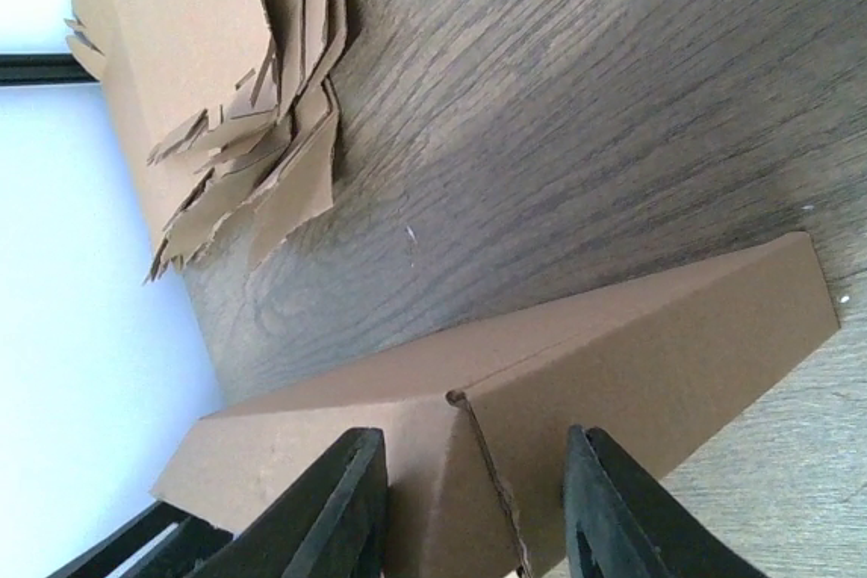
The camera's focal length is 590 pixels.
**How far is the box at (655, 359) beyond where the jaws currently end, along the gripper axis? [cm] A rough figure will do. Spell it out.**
three centimetres

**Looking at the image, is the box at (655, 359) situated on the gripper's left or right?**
right

